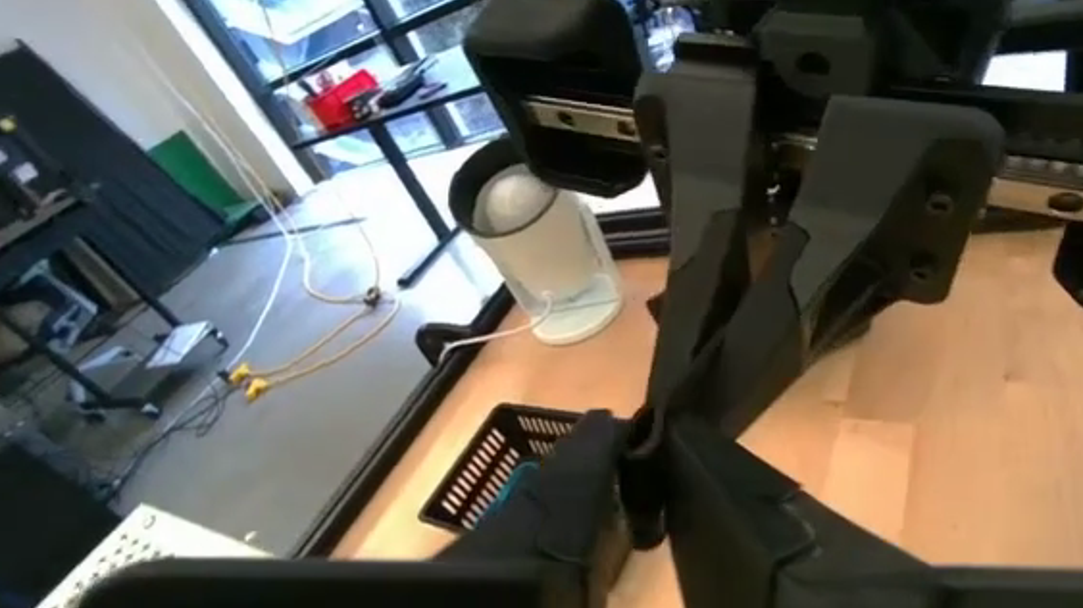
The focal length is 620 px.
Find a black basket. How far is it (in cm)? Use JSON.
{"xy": [522, 430], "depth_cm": 50.6}
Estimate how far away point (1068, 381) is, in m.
0.38
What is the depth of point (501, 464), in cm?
50.3
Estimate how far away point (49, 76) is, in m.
3.68
